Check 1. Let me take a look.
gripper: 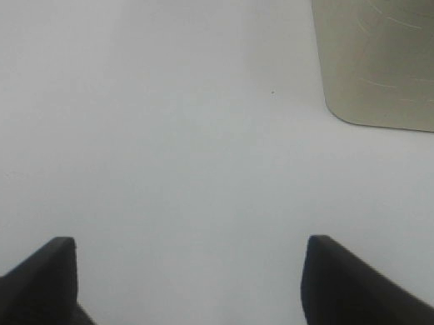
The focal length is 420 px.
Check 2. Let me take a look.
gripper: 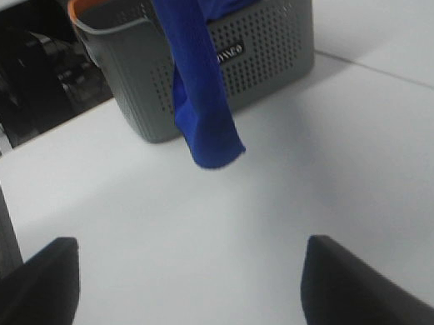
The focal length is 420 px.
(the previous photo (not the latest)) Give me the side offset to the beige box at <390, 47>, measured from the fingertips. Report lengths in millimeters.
Probably 155 mm right.
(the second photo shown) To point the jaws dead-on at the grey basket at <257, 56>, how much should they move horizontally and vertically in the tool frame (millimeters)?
Slide 94 mm right and 4 mm up.
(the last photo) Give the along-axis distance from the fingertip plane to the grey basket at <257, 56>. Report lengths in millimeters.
About 436 mm along the axis.
